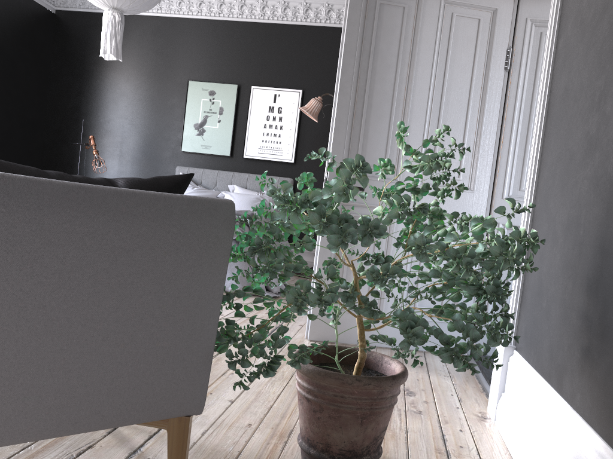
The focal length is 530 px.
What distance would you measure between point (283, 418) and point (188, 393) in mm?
851

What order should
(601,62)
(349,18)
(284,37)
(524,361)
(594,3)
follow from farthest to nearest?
1. (284,37)
2. (349,18)
3. (524,361)
4. (594,3)
5. (601,62)

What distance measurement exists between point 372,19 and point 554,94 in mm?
1518

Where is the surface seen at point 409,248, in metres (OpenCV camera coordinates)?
(0.34, 0.03, 1.76)

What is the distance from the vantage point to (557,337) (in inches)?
68.5

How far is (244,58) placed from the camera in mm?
7825

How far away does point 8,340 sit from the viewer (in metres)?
0.99

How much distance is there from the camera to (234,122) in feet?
25.6

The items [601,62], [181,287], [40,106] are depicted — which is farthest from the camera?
[40,106]

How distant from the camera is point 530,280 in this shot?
216 centimetres

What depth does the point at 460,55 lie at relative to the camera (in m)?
3.37

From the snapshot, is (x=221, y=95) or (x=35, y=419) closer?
(x=35, y=419)

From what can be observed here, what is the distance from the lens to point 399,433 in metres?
2.04

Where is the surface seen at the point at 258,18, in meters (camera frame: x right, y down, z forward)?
(-0.69, -3.24, 7.75)

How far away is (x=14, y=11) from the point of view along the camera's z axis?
24.5ft

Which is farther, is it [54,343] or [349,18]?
[349,18]

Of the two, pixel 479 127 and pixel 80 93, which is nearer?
pixel 479 127

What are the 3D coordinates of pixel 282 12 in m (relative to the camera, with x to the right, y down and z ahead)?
(-0.34, -3.29, 7.66)

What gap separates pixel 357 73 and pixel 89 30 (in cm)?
652

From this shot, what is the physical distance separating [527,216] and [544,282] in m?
0.40

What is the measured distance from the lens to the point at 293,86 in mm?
7718

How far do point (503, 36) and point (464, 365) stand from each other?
2.75 metres

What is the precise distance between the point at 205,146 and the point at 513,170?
17.7 feet
